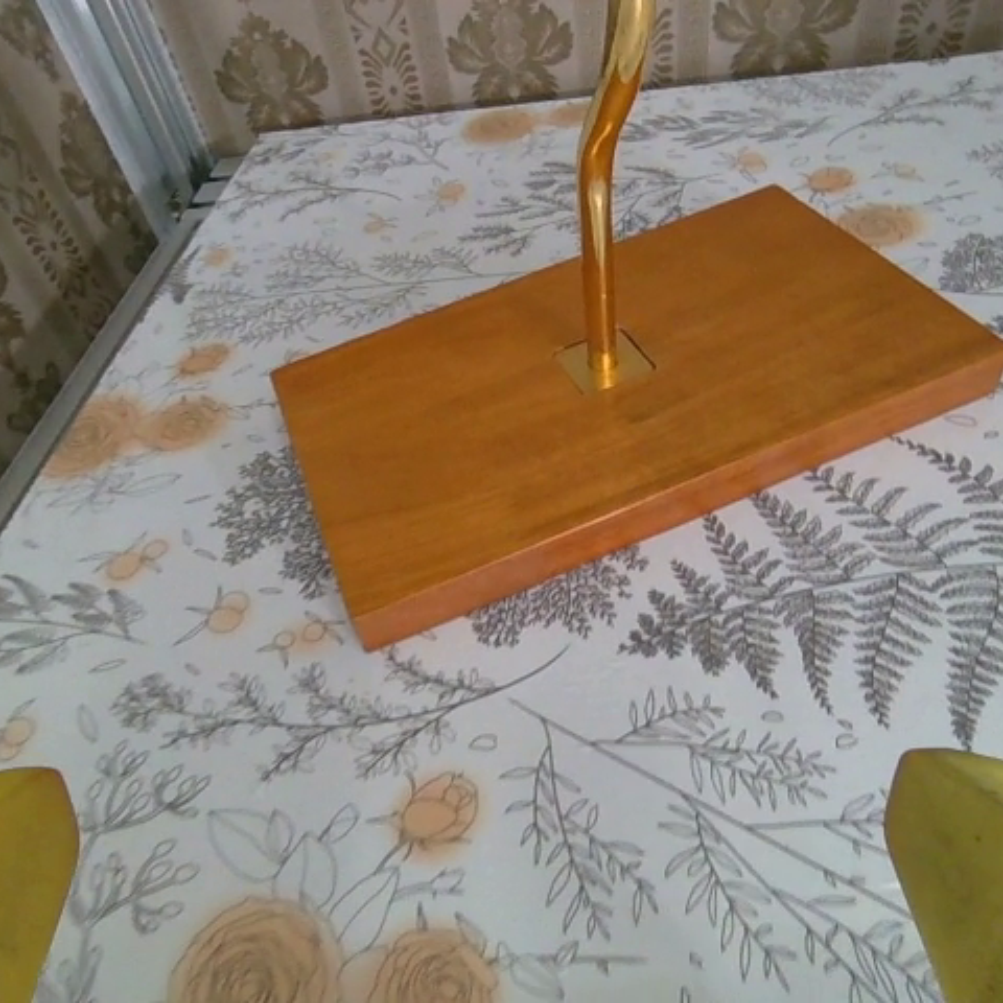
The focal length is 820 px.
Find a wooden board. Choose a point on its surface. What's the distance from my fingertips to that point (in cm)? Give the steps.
Where the fingertips would meet: pixel (478, 800), depth ≈ 9.4 cm
Wooden board: pixel (467, 475), depth ≈ 24.7 cm
Ahead = object depth − fingertip depth = 24.7 − 9.4 = 15.3 cm
Right of the fingertips ≈ 0.0 cm
Down from the fingertips ≈ -4.3 cm
Total distance = √(ahead² + right² + down²) = √(15.3² + 0.0² + (-4.3)²) = 15.9 cm
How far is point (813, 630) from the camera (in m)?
0.213
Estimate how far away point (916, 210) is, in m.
0.322
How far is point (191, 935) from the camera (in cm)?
19.1
